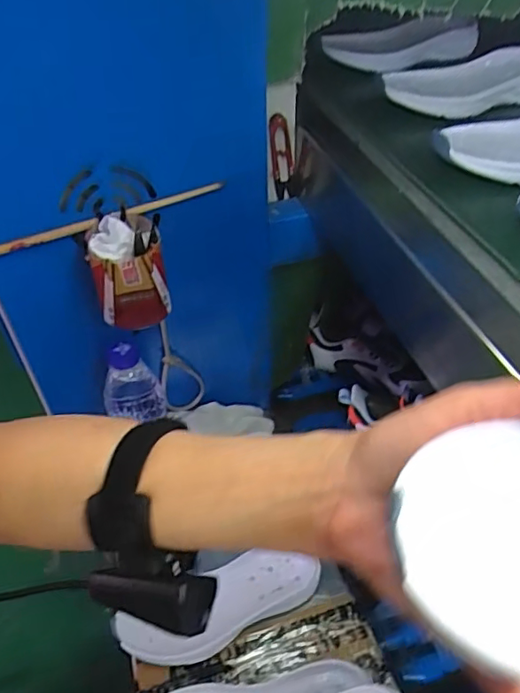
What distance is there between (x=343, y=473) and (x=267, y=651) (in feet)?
1.360

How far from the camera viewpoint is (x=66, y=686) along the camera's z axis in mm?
1176

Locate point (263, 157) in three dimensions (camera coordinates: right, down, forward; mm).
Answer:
(4, -188, 579)

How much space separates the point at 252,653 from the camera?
0.565m

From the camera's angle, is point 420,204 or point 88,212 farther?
point 88,212

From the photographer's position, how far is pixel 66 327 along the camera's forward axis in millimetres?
654

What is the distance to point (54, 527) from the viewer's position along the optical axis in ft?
0.999

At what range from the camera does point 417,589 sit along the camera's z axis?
6.58 inches

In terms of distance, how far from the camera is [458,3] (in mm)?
564

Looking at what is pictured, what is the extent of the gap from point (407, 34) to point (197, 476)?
61.8 cm

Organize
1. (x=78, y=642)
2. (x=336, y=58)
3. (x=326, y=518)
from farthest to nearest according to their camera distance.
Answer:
(x=78, y=642) > (x=336, y=58) > (x=326, y=518)

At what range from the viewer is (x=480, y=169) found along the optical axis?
49.0cm

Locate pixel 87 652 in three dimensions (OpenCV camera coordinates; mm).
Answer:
(-372, 661, 1201)

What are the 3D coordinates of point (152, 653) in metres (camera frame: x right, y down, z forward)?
(-0.106, 0.303, 0.547)

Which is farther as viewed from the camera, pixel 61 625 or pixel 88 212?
pixel 61 625

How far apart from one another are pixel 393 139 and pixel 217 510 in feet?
1.599

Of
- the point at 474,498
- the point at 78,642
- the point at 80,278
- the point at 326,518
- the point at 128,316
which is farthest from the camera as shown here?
the point at 78,642

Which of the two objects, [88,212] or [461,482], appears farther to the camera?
[88,212]

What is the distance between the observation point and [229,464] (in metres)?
0.277

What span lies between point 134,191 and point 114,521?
1.094 feet

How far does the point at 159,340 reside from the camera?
0.664 m

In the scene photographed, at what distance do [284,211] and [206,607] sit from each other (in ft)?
1.377

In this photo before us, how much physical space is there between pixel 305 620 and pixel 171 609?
33.6 cm
